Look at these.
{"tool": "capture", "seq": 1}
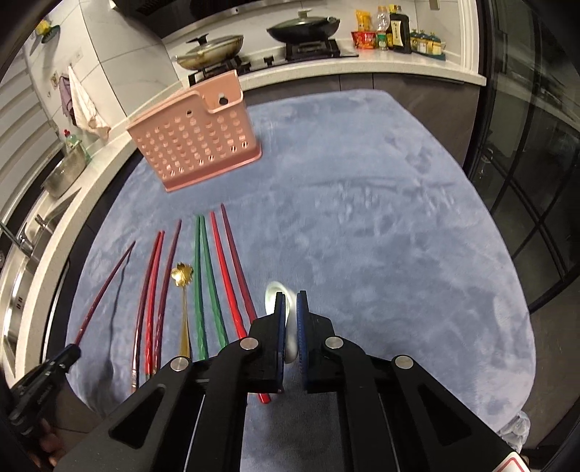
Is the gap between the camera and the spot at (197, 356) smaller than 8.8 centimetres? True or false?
false
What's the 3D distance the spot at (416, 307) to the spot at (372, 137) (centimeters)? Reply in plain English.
Straight-line distance, the spot at (416, 307) to the spot at (372, 137): 27.9 centimetres.
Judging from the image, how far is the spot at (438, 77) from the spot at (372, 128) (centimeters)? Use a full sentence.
A straight line from the spot at (438, 77) to the spot at (372, 128) would be 59.4 centimetres long.
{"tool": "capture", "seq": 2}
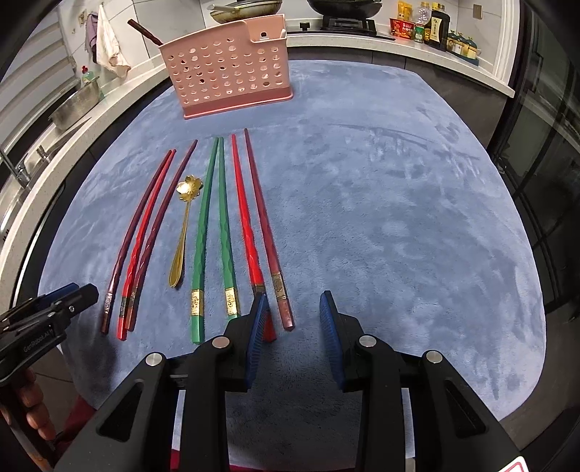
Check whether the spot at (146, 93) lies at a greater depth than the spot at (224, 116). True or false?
true
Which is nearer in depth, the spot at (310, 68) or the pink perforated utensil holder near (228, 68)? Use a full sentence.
Of the spot at (310, 68) and the pink perforated utensil holder near (228, 68), nearest the camera position is the pink perforated utensil holder near (228, 68).
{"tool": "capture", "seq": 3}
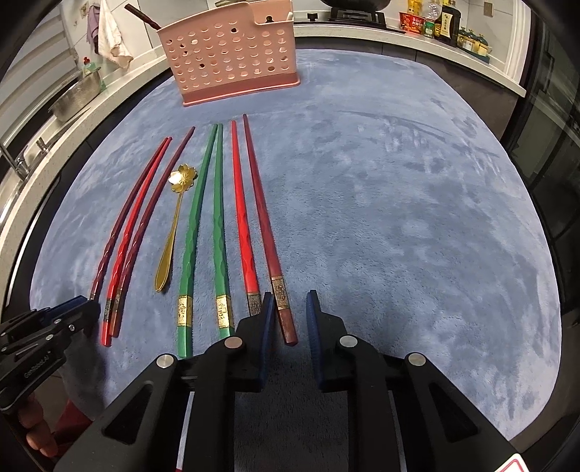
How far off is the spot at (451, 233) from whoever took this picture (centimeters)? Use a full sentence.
The photo places the spot at (451, 233) at a depth of 13.5 centimetres.
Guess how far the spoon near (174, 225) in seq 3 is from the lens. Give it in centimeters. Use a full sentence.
The spoon near (174, 225) in seq 3 sits 16.4 centimetres from the camera.
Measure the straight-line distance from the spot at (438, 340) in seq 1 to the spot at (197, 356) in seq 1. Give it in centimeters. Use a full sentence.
The spot at (438, 340) in seq 1 and the spot at (197, 356) in seq 1 sit about 22.2 centimetres from each other.
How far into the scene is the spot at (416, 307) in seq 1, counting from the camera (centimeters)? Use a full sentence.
The estimated depth of the spot at (416, 307) in seq 1 from the camera is 17.0 centimetres.
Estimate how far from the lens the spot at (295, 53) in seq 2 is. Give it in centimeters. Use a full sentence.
The camera depth at the spot at (295, 53) in seq 2 is 54.6 centimetres.
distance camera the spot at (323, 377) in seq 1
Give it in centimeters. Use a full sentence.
From where the picture was taken, the spot at (323, 377) in seq 1 is about 6.6 centimetres away.
